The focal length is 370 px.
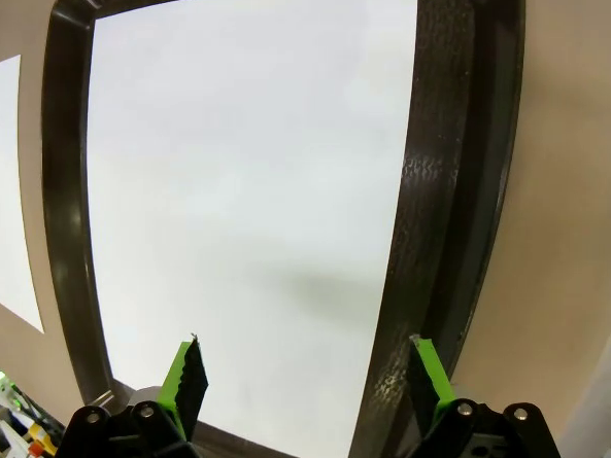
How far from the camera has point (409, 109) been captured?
0.536ft

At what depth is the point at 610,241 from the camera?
147 millimetres

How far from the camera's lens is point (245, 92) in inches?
7.35

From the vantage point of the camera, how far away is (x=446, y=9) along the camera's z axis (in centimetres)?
14.4

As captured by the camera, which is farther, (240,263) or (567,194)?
(240,263)

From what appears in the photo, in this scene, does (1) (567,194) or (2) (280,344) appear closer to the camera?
(1) (567,194)

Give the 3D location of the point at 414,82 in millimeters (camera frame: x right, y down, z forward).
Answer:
(51, -68, 159)

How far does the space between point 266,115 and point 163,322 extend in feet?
0.532

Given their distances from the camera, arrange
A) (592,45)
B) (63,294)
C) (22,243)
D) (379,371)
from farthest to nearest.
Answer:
(22,243)
(63,294)
(379,371)
(592,45)

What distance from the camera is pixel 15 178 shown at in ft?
0.932

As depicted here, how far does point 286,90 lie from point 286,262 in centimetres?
9.2

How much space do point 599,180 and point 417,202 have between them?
0.098 meters

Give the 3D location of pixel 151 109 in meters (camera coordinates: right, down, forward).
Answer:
(-0.094, -0.074, 0.208)

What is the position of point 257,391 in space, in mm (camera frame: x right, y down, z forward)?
(-33, 111, 237)

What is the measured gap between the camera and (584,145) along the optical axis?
14.2cm

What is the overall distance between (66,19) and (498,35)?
0.268 m

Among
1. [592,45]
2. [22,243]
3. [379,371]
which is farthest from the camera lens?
[22,243]

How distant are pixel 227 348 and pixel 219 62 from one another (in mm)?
177

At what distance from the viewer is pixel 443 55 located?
15.1cm

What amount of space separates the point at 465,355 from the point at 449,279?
0.169 ft

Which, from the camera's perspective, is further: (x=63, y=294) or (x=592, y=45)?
(x=63, y=294)

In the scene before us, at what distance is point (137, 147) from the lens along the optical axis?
0.716ft

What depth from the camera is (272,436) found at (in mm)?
245
